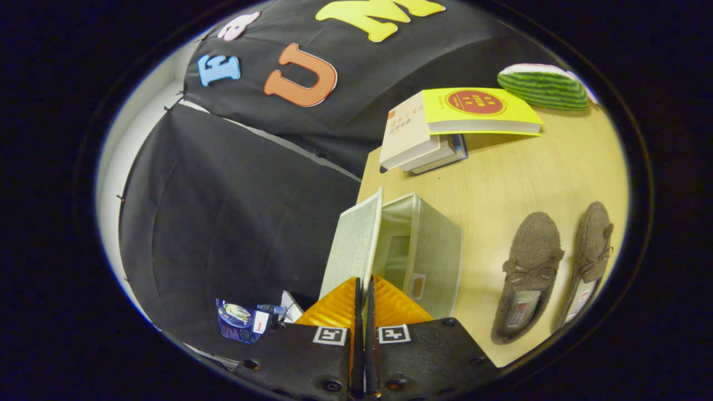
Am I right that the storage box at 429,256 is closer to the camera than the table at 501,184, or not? Yes.
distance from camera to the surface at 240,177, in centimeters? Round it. Maybe 81 cm.
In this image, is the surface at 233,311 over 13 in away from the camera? Yes.
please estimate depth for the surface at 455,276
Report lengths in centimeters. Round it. It's 27 cm away.
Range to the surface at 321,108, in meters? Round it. 0.68 m or so.
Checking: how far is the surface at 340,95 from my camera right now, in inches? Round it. Maybe 24 in.
